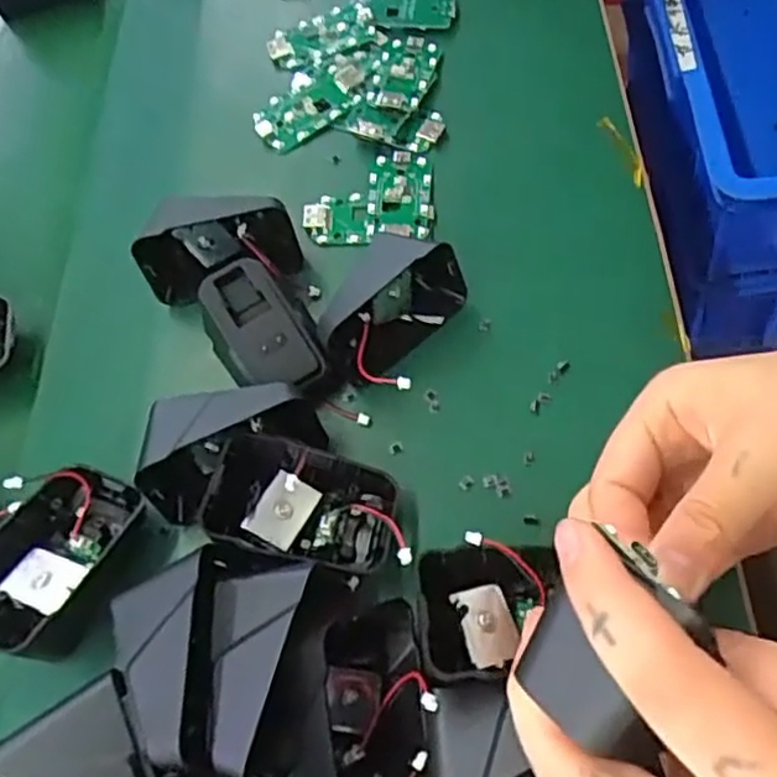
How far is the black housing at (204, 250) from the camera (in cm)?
36.1
